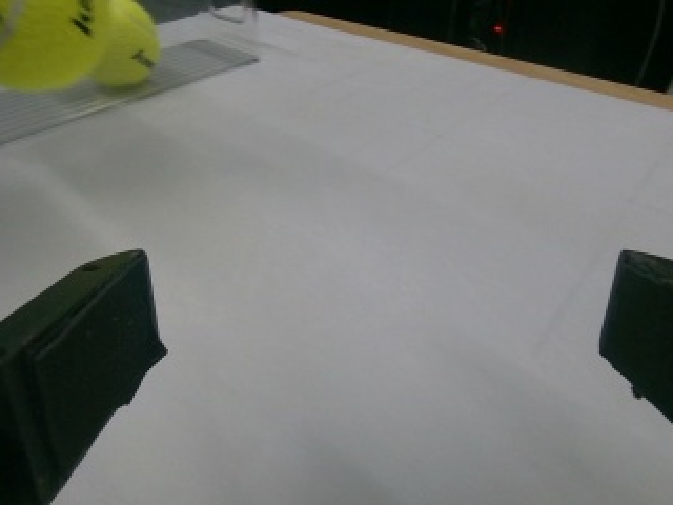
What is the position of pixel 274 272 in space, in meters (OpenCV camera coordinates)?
(-0.028, 0.009, 0.204)

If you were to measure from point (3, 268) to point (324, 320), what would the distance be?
148mm

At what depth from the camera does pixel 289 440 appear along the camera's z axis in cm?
14.5

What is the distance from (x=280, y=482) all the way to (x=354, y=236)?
119 mm

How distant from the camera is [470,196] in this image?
25.0 centimetres

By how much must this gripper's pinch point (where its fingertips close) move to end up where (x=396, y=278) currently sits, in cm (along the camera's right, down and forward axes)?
(1.7, 0.5, 8.9)

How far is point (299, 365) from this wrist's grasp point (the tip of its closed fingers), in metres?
0.07

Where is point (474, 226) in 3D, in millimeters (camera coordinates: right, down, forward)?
(69, -13, 230)

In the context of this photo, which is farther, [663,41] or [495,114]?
[663,41]

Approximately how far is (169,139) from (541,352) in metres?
0.25

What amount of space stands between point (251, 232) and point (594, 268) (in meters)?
0.16

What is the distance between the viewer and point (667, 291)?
75 millimetres

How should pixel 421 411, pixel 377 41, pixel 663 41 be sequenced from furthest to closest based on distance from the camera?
pixel 663 41 > pixel 377 41 > pixel 421 411

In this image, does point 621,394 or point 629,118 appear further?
point 629,118

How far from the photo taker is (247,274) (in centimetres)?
20.2

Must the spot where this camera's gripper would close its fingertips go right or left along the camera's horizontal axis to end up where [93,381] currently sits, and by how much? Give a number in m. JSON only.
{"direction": "left", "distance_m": 0.047}

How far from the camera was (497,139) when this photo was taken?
0.30m

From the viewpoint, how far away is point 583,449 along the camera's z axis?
0.14 meters

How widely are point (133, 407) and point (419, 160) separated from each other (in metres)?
0.20

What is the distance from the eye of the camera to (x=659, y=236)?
223 millimetres

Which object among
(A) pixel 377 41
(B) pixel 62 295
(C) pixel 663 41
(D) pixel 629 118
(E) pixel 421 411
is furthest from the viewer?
(C) pixel 663 41

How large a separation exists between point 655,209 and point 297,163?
0.20 metres

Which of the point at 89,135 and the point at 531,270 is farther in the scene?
the point at 89,135

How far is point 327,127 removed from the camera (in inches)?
12.35

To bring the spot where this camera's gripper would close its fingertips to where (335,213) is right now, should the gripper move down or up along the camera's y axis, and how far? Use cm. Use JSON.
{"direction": "up", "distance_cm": 2.7}

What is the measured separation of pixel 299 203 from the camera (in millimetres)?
245

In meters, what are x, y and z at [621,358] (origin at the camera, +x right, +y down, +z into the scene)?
(0.053, 0.020, 0.084)
